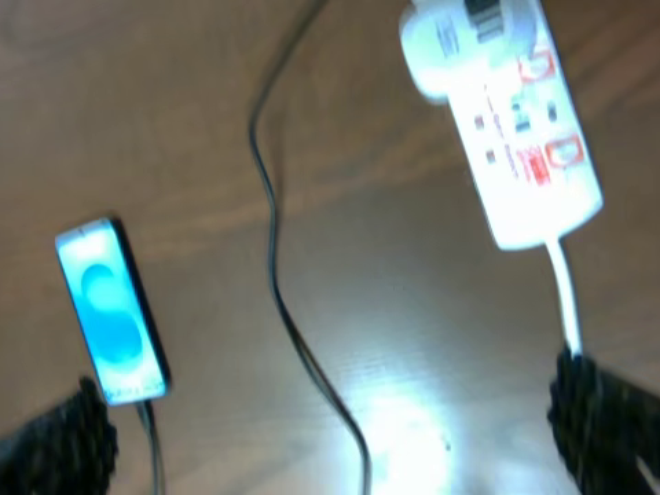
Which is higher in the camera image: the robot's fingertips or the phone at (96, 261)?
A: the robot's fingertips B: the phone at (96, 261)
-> B: the phone at (96, 261)
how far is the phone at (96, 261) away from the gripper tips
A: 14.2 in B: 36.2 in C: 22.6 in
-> A: 14.2 in
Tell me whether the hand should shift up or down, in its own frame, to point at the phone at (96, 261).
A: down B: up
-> A: down
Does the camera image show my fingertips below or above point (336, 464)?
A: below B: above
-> B: above
